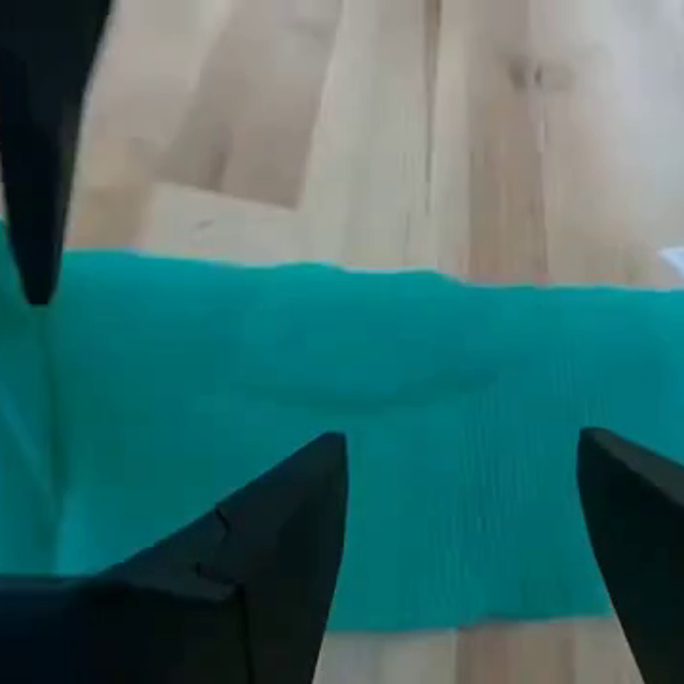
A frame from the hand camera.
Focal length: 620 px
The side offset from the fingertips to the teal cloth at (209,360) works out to 0.063 metres to the left.
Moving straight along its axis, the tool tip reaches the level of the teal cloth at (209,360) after 0.062 metres.
